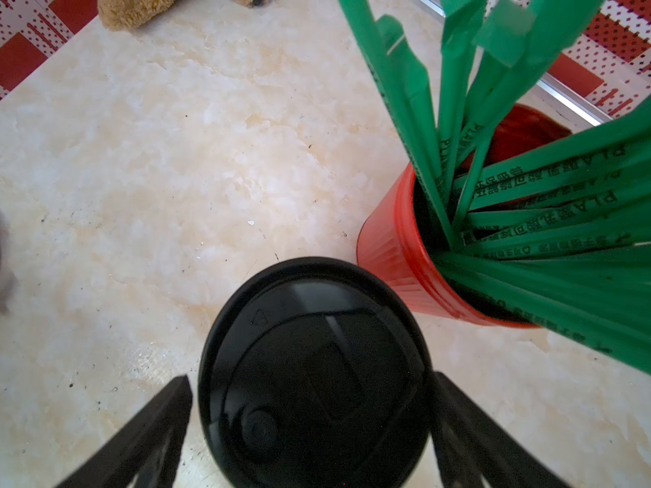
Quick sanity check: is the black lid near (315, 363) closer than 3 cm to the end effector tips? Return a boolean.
true

